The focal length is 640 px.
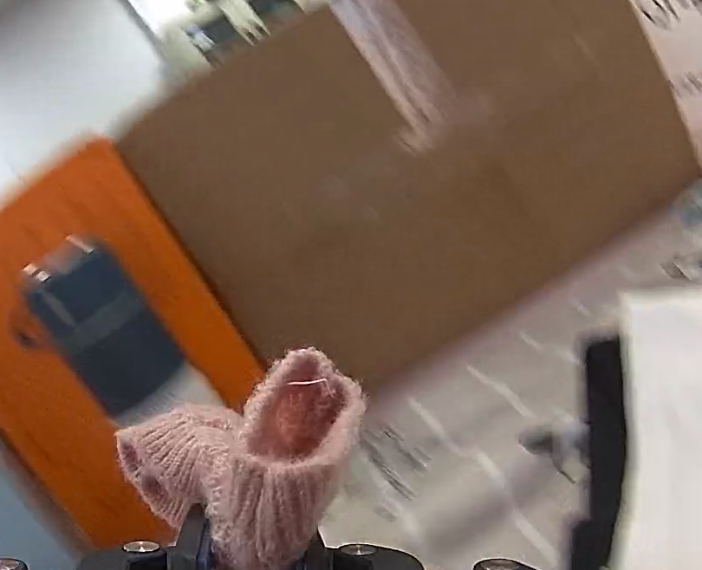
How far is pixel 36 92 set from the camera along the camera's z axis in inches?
137.54

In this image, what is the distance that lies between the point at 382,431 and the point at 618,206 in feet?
0.91

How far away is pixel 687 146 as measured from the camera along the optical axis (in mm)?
506

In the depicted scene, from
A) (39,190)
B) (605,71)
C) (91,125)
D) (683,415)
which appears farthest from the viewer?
(91,125)

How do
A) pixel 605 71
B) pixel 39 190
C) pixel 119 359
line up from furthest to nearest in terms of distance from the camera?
pixel 605 71 > pixel 39 190 > pixel 119 359

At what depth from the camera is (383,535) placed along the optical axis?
0.950ft

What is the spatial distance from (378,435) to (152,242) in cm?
20.3

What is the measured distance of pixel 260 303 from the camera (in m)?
0.47

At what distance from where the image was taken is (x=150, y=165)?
43.6 cm

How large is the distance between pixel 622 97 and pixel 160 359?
41.0 centimetres

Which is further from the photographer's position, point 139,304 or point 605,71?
point 605,71

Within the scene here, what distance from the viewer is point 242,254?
1.509ft

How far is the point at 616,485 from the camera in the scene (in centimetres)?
24.6

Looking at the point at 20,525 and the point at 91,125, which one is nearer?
the point at 20,525

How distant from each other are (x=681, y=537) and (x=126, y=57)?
4.04 metres

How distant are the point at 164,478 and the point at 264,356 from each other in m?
0.37

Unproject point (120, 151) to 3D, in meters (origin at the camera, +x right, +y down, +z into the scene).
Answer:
(-0.159, -0.098, 0.430)

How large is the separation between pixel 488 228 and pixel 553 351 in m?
0.12

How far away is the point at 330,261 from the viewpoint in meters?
0.47

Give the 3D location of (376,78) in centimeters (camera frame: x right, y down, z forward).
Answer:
(2.2, -15.0, 45.3)

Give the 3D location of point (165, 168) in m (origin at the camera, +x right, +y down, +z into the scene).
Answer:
(-0.128, -0.084, 0.439)

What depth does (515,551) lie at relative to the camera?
10.31 inches
